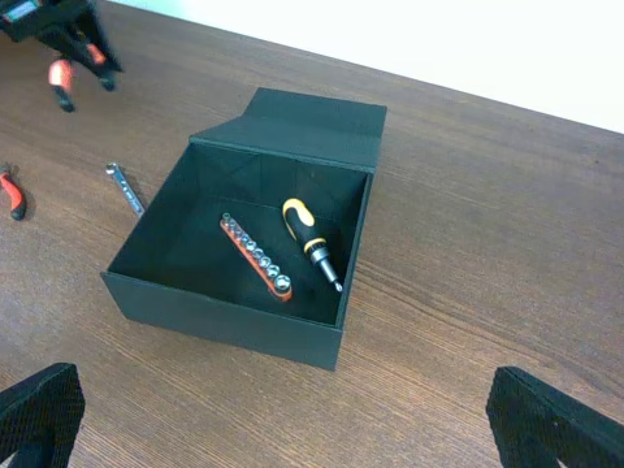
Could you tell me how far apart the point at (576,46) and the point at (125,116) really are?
~25.1 inches
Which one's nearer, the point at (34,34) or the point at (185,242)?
the point at (34,34)
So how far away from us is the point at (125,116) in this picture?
~23.8 inches
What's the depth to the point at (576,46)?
~23.2 inches
